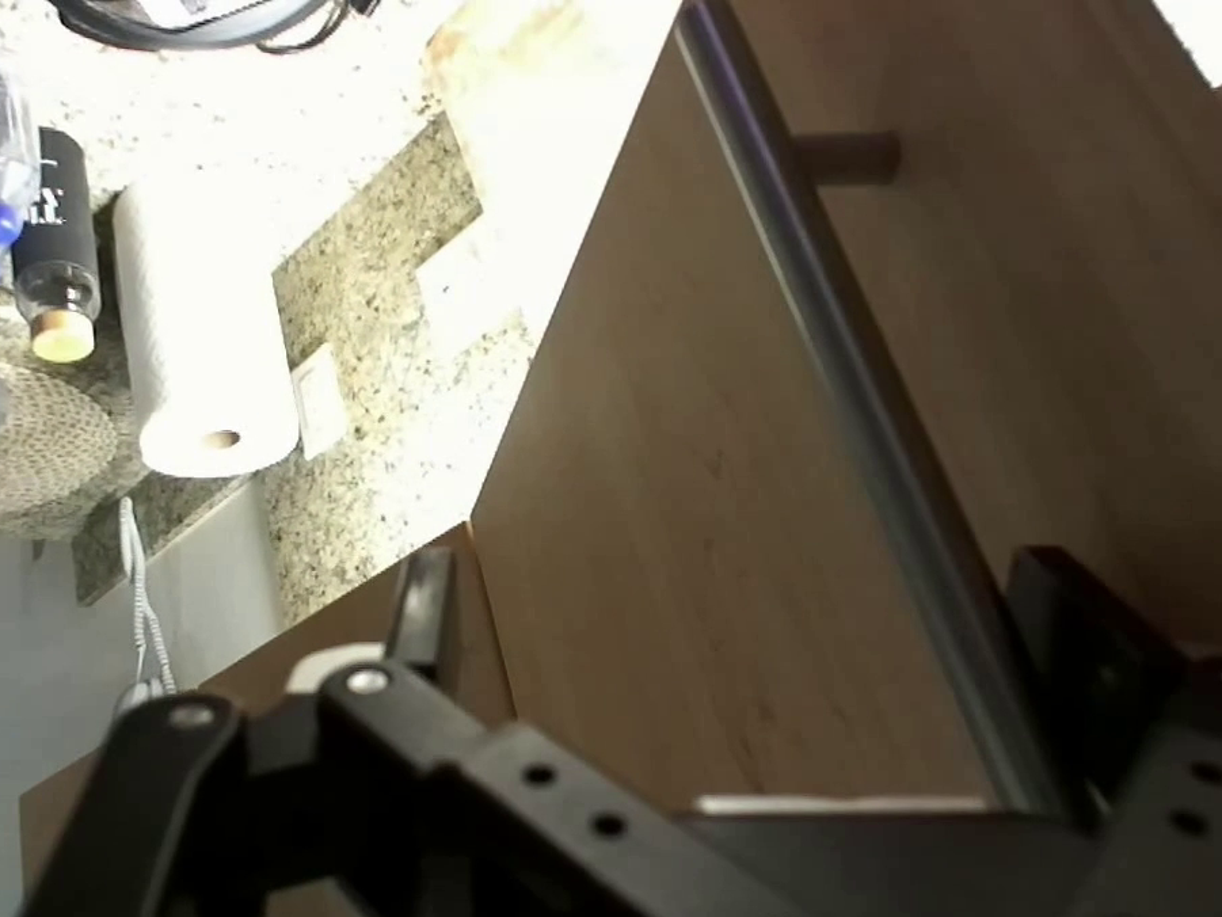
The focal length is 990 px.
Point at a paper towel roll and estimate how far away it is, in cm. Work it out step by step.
Location: (212, 388)
Edge pixels: (176, 176), (226, 476)
Size in pixels = sqrt((226 - 176)**2 + (476 - 176)**2) = 304 px
Physical size ~ 32.1 cm
Distance = focal length * physical size / size in pixels = 990 * 32.1 / 304 = 104.5 cm
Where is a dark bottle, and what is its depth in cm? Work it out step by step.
Location: (56, 269)
Edge pixels: (45, 128), (62, 361)
Size in pixels = sqrt((62 - 45)**2 + (361 - 128)**2) = 234 px
Physical size ~ 22.6 cm
Distance = focal length * physical size / size in pixels = 990 * 22.6 / 234 = 95.6 cm
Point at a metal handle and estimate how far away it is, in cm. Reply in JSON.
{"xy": [971, 642], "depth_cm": 14.0}
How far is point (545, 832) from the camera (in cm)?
8.4
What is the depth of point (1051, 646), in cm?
14.4
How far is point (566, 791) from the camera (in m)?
0.090
